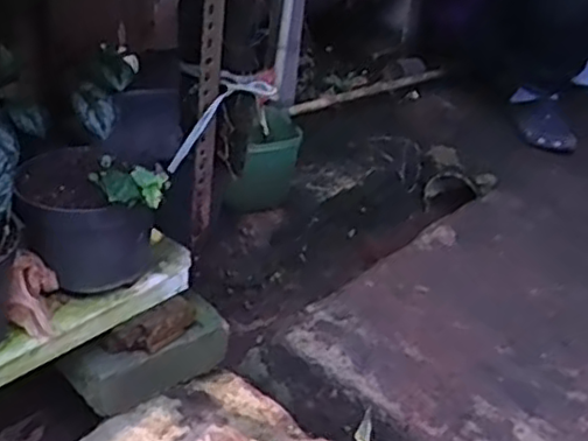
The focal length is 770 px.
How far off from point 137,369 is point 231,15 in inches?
17.86

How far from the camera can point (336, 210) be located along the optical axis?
1705 millimetres

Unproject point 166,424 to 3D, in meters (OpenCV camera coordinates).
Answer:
(-0.166, 0.266, 0.983)

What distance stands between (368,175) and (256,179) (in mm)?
383

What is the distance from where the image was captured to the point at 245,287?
1.41 metres

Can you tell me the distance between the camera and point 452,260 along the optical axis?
1440 millimetres

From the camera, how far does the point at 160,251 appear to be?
1051 mm

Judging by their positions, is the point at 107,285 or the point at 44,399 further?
the point at 44,399

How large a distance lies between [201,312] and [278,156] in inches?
22.10

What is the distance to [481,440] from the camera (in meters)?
1.04

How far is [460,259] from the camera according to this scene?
1448 millimetres

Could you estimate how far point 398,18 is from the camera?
2.33m

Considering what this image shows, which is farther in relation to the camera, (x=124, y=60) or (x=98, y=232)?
(x=124, y=60)

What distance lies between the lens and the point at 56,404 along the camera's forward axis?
1.08 metres

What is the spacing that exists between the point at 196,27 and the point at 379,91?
130.7 centimetres

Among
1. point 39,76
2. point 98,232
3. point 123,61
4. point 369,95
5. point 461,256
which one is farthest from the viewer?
point 369,95

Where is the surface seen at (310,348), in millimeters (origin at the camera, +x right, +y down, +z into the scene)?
(25, 194, 1164)

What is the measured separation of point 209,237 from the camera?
1395 mm

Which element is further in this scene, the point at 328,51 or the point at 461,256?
the point at 328,51

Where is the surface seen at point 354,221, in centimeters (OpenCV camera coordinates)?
(13.3, 0.2, 173.2)

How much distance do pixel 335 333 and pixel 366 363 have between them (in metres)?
0.08

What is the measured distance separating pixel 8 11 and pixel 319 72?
1156 millimetres

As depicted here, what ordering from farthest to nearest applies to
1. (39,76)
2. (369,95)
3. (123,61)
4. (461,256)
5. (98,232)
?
(369,95), (461,256), (39,76), (123,61), (98,232)
